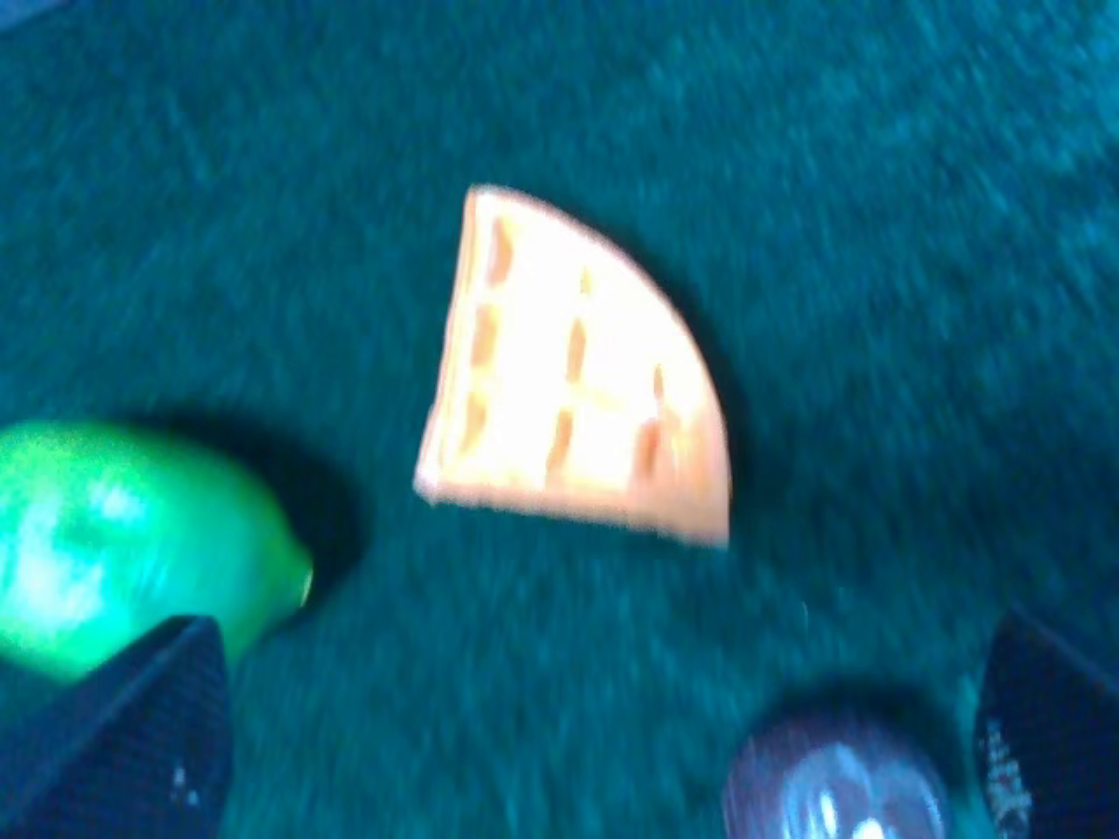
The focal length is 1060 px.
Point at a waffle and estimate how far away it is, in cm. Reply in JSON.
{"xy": [577, 409], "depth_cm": 28.4}
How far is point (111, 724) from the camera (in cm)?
9.5
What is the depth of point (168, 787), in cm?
10.7
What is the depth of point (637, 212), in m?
0.306
